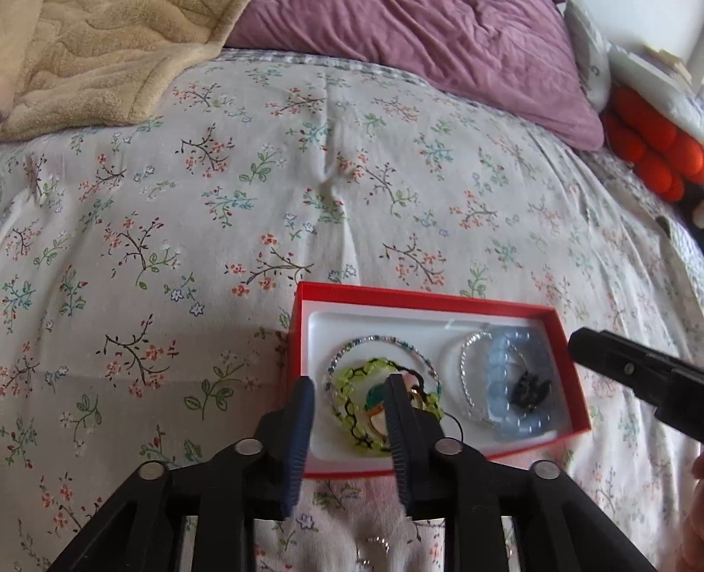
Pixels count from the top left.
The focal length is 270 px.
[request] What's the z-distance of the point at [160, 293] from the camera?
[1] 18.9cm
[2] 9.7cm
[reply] [1] 18.9cm
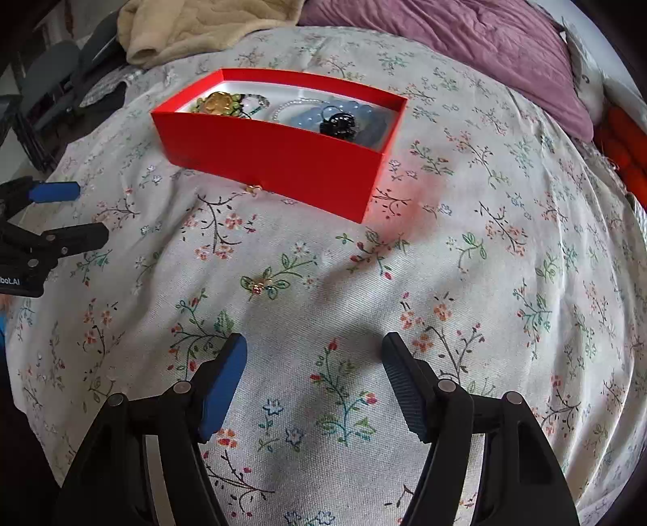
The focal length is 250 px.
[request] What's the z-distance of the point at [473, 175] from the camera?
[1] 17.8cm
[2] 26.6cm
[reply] [1] 17.8cm
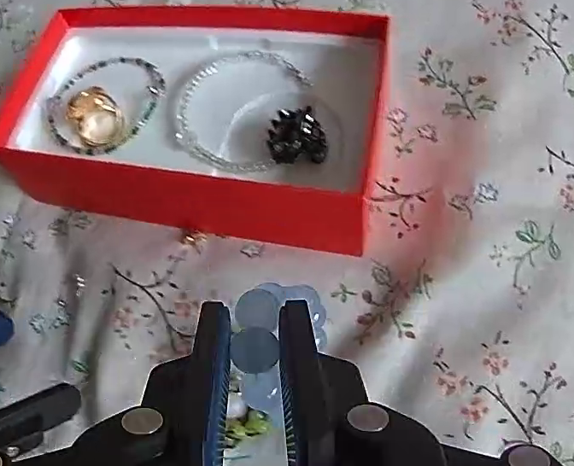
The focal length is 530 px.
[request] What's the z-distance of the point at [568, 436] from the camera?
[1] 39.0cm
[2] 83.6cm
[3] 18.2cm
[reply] [3] 18.2cm
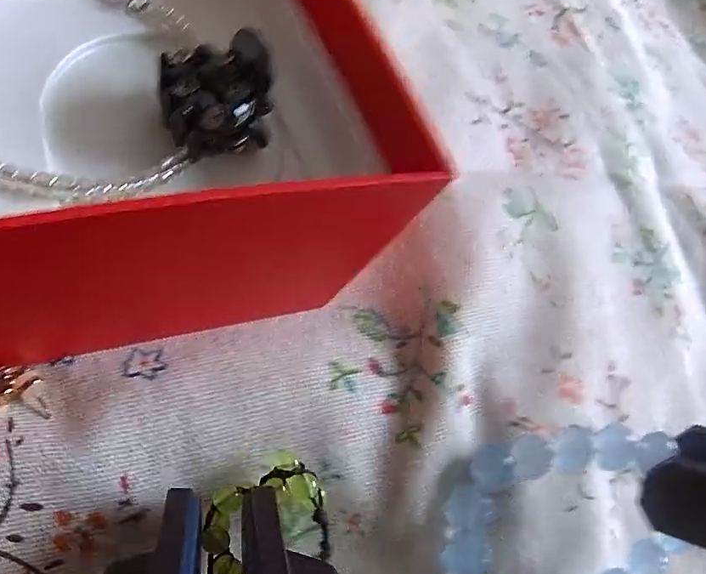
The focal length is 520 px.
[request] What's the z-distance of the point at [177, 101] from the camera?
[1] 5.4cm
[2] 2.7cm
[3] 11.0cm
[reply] [3] 11.0cm
